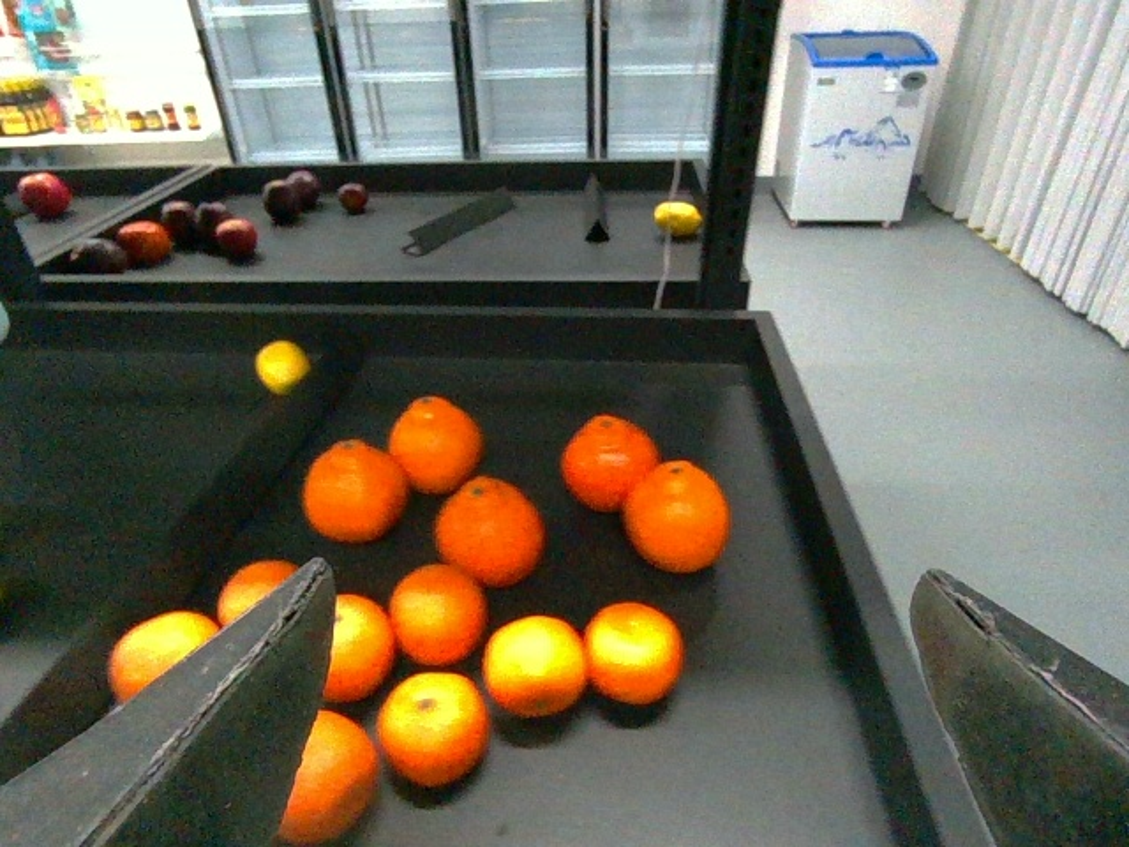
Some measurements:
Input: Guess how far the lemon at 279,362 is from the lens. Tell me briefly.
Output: I'd estimate 35 in.
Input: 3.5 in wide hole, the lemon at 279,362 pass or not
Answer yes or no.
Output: yes
